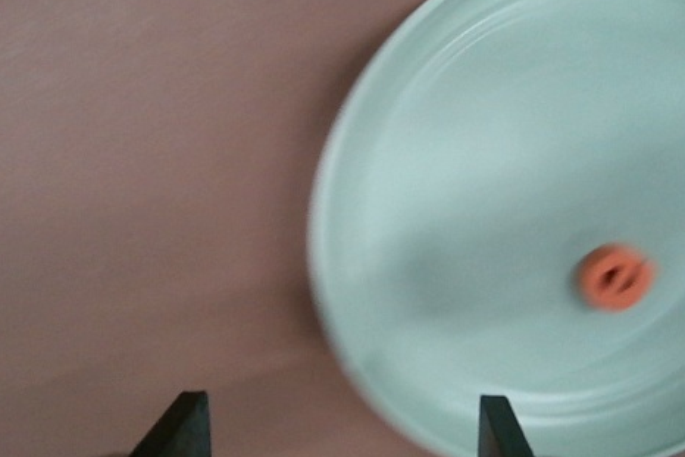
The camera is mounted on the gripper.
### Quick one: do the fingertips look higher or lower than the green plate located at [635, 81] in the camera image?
lower

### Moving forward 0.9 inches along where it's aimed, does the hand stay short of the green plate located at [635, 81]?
yes

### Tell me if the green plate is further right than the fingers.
yes

